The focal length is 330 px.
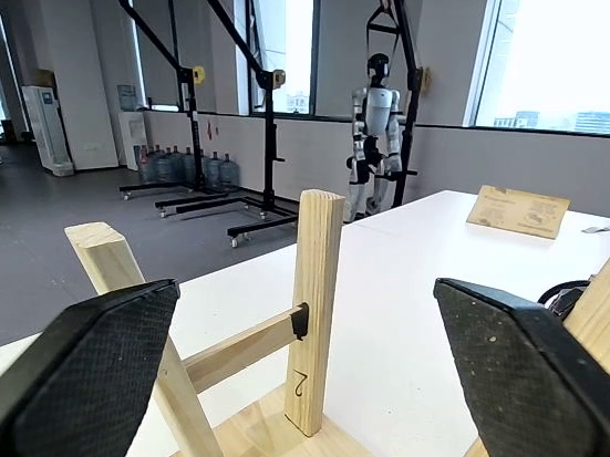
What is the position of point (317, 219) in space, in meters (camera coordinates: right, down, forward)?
(0.008, -0.005, 0.211)

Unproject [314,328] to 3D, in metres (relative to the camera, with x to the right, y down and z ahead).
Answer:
(0.008, 0.076, 0.249)

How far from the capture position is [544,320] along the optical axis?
64 mm

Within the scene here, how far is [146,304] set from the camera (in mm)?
82

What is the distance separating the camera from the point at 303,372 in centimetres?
26.8

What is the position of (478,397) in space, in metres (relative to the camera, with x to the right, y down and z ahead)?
(0.039, 0.038, 0.071)

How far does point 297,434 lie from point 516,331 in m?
0.278

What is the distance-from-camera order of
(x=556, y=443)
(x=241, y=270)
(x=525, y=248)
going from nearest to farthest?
1. (x=556, y=443)
2. (x=241, y=270)
3. (x=525, y=248)

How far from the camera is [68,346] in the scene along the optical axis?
60 mm

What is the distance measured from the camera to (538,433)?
5.7 centimetres

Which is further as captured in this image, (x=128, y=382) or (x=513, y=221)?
(x=513, y=221)

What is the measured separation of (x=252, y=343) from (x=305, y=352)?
0.053 meters

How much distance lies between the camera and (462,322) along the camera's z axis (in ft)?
0.264

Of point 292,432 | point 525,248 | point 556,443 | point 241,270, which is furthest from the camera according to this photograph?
point 525,248

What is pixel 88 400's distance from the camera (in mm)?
62

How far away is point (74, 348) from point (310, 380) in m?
0.234

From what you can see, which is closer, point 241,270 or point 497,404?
point 497,404

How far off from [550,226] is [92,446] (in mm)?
1068

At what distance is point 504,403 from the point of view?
64 mm

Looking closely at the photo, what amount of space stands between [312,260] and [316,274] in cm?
1.2

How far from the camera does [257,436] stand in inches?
10.99

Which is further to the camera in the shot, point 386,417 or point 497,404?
point 386,417

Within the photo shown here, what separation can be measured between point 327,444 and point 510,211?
89.5 cm
